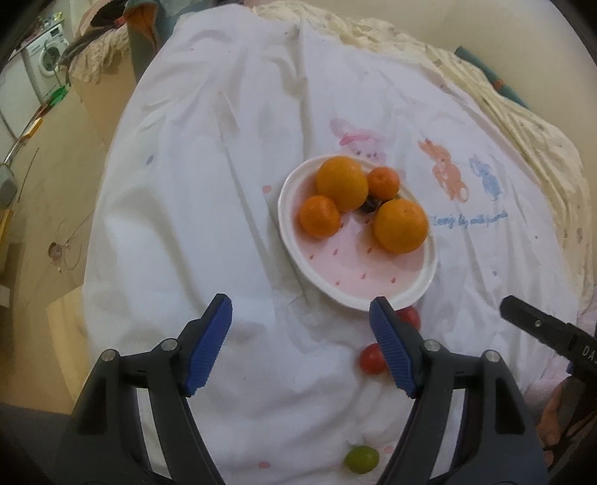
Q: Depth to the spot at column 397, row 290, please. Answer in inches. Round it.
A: 9 inches from the camera.
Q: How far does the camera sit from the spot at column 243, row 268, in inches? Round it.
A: 8 inches or so.
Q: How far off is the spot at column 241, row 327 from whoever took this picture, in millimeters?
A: I'd estimate 176 millimeters.
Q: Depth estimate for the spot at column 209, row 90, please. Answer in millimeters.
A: 271 millimeters, roughly.
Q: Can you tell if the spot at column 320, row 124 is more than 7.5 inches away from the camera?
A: yep
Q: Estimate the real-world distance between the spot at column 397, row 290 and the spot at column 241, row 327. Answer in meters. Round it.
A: 0.16 meters or so.
